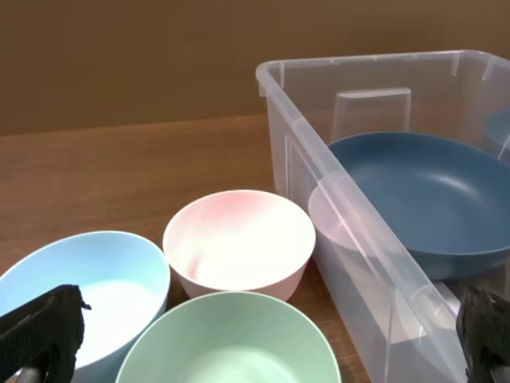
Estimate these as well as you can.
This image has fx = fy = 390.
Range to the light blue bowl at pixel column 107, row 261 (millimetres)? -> 313
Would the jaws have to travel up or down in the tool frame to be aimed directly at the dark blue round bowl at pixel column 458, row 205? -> down
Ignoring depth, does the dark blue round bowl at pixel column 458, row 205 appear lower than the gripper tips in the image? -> no
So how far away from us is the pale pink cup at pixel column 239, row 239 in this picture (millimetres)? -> 359
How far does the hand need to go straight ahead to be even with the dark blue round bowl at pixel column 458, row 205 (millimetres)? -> 248
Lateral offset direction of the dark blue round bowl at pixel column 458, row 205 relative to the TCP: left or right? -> right
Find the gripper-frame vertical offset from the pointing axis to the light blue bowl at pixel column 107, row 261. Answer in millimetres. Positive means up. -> -134
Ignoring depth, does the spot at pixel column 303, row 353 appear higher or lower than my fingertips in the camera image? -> lower
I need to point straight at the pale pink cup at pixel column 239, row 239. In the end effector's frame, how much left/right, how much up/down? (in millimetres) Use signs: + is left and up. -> [+32, -145]
